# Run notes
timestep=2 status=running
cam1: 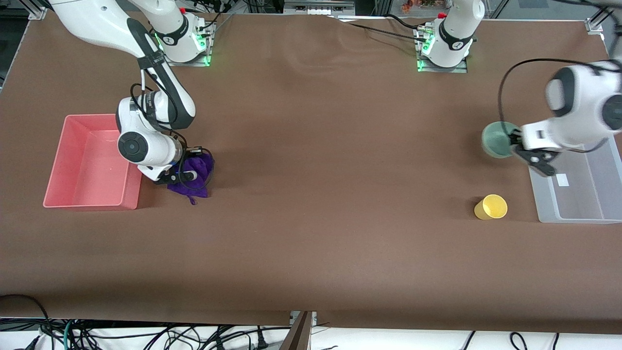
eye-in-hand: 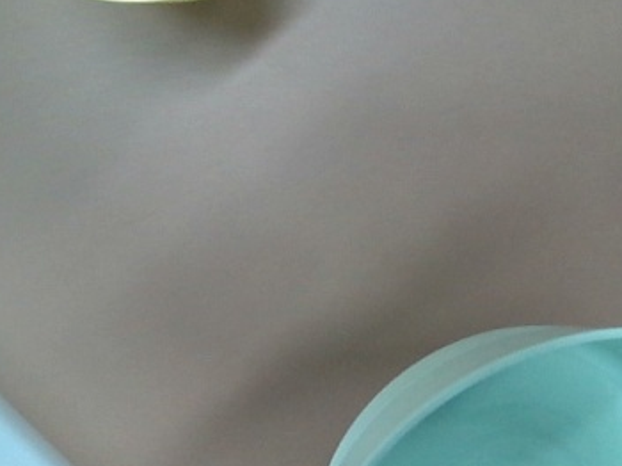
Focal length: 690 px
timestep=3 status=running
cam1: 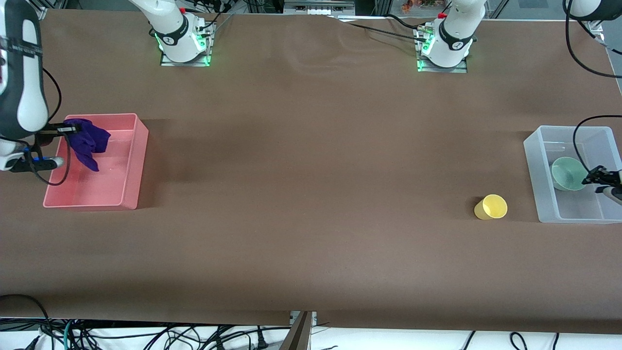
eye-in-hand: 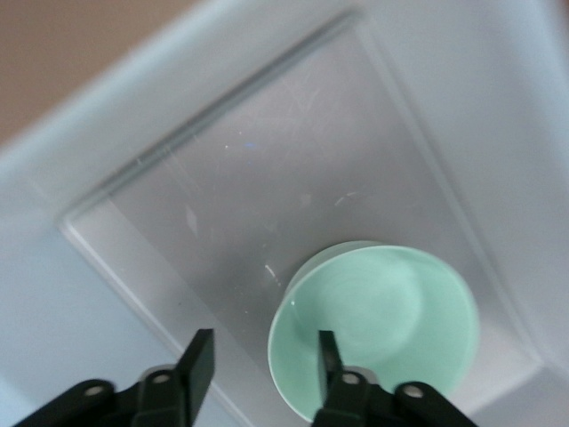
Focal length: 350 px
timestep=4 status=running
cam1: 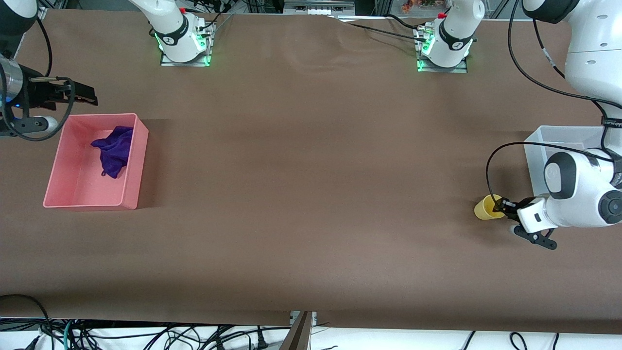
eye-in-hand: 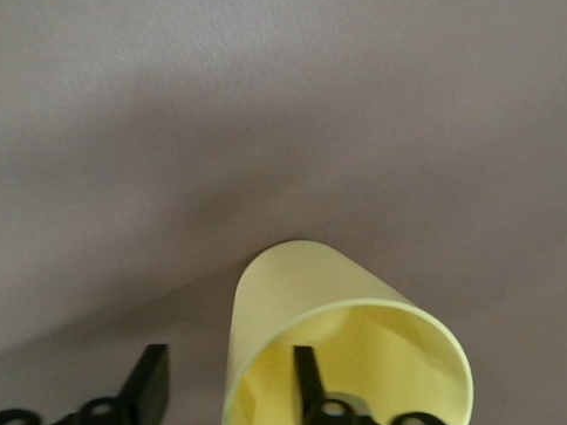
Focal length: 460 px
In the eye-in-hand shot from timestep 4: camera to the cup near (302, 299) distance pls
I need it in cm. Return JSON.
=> {"result_cm": 14.9}
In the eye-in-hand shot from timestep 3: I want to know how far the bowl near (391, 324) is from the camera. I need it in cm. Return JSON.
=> {"result_cm": 24.0}
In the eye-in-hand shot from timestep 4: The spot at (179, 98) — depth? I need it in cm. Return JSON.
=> {"result_cm": 18.0}
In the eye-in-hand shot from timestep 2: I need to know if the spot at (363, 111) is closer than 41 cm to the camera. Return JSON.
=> {"result": true}
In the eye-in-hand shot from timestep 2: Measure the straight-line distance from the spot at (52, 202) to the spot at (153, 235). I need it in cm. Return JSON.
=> {"result_cm": 4.2}
